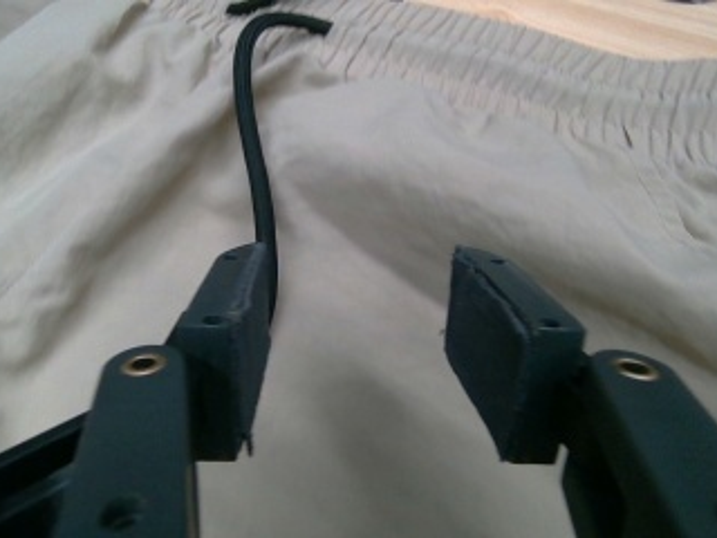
(1) Depth estimate for point column 308, row 337, please. Use centimeters. Number only.
Solution: 13.9
(2) is point column 632, row 196 behind point column 184, row 292 depth-wise
True or false?
Solution: true
(3) closer one? the drawstring near column 252, row 144 / point column 66, row 270
Solution: point column 66, row 270
(4) Give me the direct distance from the cloth near column 70, row 225 to point column 624, row 119. Use centimeters. Number only.
Solution: 20.0
(5) I'd like the distance from the camera to the cloth near column 70, row 225. Use centimeters. Number only.
Solution: 15.0
